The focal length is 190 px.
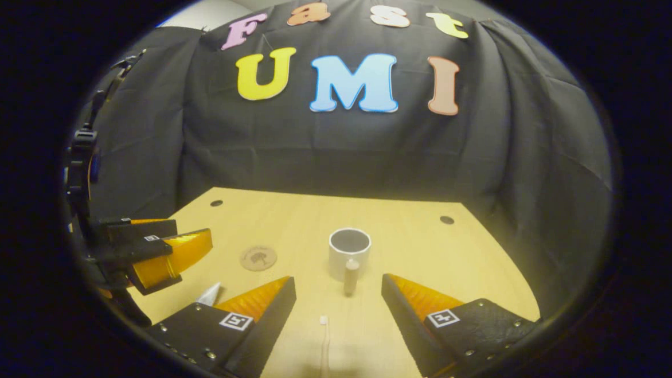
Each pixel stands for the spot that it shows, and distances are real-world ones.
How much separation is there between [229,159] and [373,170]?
0.709 meters

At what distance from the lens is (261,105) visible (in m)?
0.725

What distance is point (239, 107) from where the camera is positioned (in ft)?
2.412

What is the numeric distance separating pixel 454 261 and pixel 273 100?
936mm

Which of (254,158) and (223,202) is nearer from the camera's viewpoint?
(223,202)

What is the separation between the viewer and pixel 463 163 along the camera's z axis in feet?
2.199

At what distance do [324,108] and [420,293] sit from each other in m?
0.763

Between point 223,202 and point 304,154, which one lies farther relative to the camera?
point 304,154

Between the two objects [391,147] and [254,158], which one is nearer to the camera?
[391,147]

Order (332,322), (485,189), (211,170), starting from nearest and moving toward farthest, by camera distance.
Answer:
(332,322)
(485,189)
(211,170)

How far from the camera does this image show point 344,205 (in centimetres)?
64.1

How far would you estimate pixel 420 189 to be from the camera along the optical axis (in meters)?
0.757

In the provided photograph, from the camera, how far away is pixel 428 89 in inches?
22.75

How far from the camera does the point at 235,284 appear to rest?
0.287 m

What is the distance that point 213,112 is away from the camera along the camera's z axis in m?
0.718

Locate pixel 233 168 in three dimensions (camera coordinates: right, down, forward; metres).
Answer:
(-0.527, -0.122, 0.841)

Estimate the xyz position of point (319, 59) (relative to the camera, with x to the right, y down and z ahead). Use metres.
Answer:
(-0.073, -0.637, 0.611)

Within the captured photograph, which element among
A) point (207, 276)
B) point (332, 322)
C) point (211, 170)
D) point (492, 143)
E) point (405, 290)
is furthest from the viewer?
point (211, 170)

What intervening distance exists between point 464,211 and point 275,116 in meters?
0.908

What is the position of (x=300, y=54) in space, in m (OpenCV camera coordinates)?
(-0.162, -0.688, 0.611)

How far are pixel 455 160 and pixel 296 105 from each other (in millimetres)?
740

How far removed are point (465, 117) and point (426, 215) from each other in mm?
517

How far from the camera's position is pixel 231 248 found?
1.276ft
